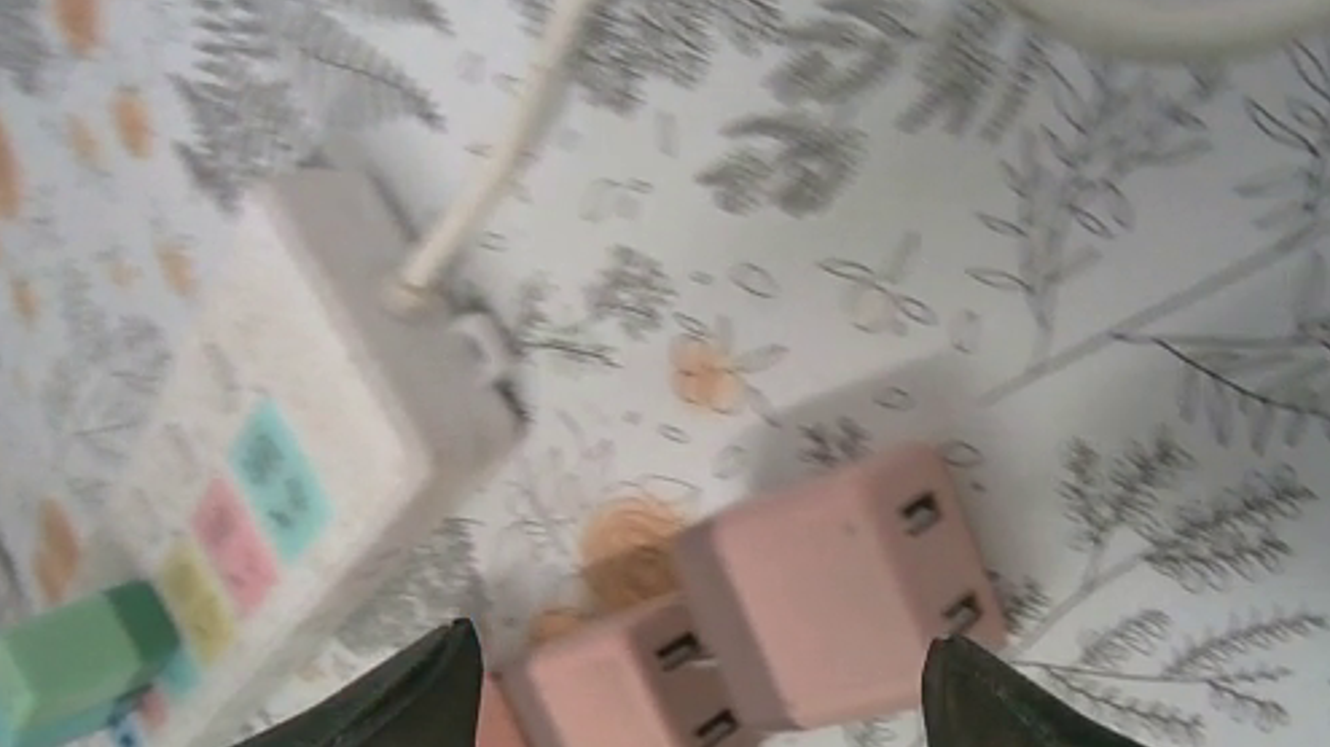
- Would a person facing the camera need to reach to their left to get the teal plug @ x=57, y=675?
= no
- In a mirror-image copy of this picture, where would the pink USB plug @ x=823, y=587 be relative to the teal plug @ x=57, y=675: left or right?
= left
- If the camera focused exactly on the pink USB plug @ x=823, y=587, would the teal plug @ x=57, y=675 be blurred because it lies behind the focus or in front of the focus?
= behind the focus
